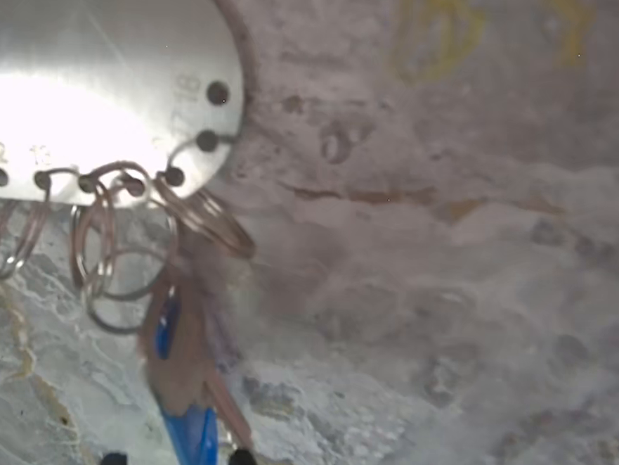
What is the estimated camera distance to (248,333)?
0.11 metres

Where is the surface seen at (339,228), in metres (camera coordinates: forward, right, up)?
(0.100, 0.005, 0.001)

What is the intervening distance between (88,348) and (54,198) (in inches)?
1.66

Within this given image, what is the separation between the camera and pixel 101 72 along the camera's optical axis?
0.08 meters

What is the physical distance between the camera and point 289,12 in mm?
79

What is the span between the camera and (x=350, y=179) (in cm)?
9.5

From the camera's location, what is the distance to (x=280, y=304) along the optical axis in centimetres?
10.9

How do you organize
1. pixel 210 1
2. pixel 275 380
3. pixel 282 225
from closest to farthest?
pixel 210 1 < pixel 282 225 < pixel 275 380

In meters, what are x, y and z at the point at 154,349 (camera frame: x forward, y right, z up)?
(0.105, -0.035, -0.025)

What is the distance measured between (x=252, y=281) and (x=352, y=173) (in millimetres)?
31

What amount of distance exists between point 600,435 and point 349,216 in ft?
0.24

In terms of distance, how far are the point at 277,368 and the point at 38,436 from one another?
82 mm

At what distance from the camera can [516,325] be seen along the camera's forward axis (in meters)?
0.11

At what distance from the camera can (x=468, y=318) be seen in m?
0.11

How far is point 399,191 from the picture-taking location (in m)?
0.10

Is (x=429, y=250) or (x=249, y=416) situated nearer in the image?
(x=429, y=250)

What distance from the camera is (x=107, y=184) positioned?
93 mm

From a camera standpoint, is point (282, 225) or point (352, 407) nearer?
point (282, 225)

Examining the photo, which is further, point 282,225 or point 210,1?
point 282,225

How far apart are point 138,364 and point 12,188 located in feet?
0.18

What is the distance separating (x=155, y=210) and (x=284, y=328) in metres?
0.04

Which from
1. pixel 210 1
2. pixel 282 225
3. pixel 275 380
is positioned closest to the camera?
pixel 210 1

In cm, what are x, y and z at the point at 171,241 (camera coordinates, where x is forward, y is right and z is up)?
(10.0, -3.0, -0.2)
